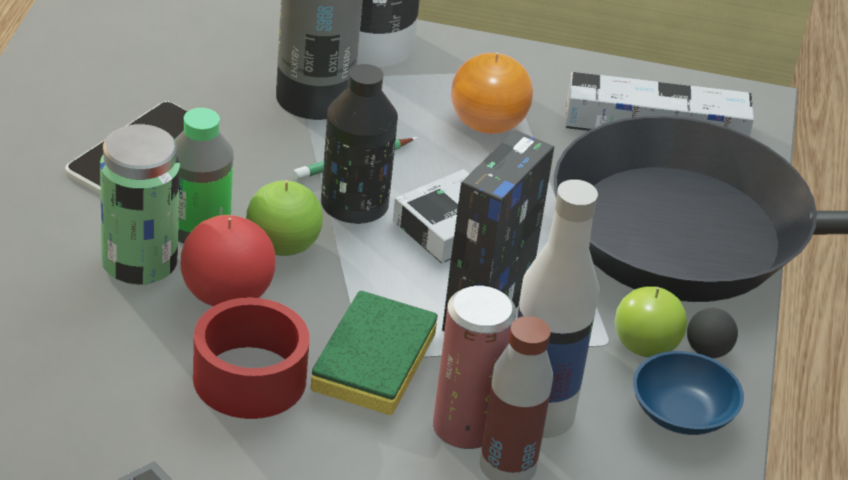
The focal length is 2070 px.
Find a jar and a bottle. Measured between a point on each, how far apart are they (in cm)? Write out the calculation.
Jar: at (139, 204), depth ~ 171.5 cm
Bottle: at (203, 171), depth ~ 177.3 cm
Difference across the image ~ 5.5 cm
Depth difference = 177.3 - 171.5 = 5.8 cm
Total distance = sqrt(difference across the image**2 + depth difference**2) = sqrt(5.5**2 + 5.8**2) = 8.0 cm
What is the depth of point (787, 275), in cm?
305.8
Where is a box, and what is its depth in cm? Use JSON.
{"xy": [500, 218], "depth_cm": 166.7}
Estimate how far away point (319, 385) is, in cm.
168.6
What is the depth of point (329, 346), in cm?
170.4
